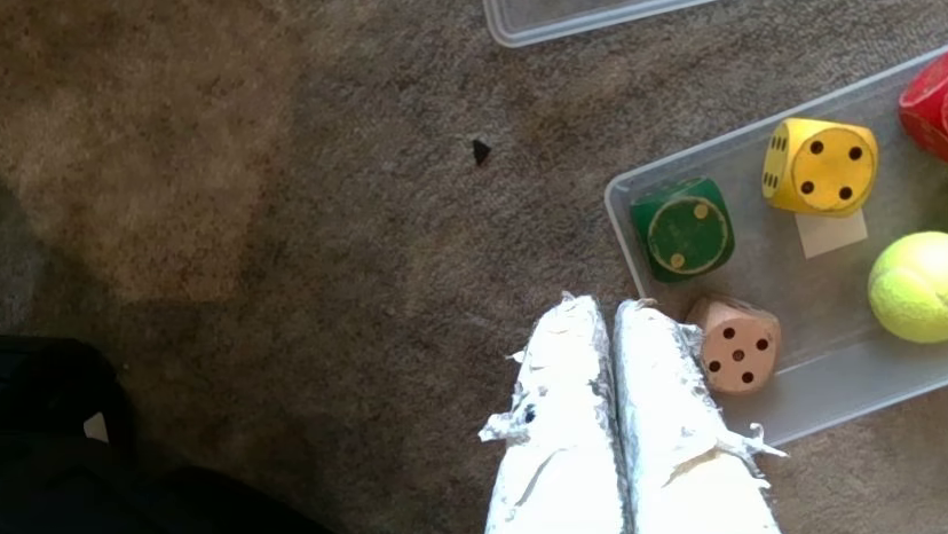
What's the minimum gripper opening that fits around the yellow die @ x=819, y=177 (mm)? Use a full sentence. -> The yellow die @ x=819, y=177 is approximately 61 millimeters in width.
Before I do anything, I need to know how wide the green die @ x=681, y=217 is. Give it in mm. Use a full sentence. -> The breadth of the green die @ x=681, y=217 is about 51 millimeters.
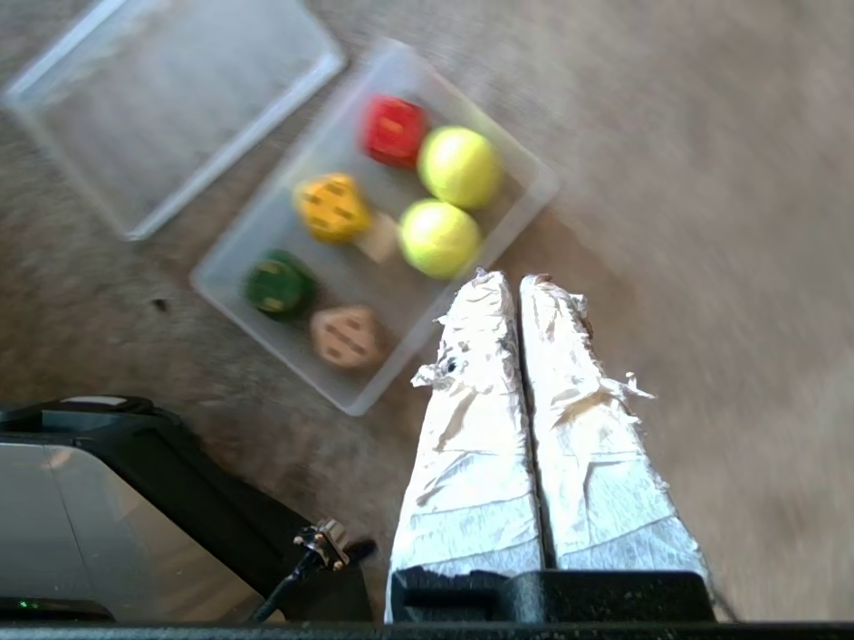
What's the minimum gripper opening that fits around the red die @ x=394, y=119 (mm)? Use a full sentence. -> The red die @ x=394, y=119 is approximately 52 millimeters in width.
